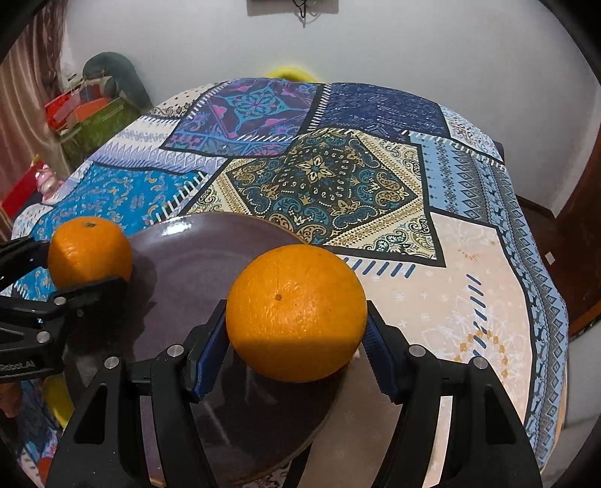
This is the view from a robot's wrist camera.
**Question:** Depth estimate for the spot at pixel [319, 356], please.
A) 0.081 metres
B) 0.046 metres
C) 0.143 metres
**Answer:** A

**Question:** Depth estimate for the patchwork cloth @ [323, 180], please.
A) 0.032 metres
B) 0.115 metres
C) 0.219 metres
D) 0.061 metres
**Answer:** C

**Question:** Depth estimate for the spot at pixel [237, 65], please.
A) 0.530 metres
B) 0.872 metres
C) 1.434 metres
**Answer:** B

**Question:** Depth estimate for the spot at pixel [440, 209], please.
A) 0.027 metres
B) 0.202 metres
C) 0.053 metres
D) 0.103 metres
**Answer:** B

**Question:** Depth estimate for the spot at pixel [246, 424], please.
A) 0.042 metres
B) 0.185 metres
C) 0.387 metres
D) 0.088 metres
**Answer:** D

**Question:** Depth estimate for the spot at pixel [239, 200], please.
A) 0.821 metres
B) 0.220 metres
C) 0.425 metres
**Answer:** B

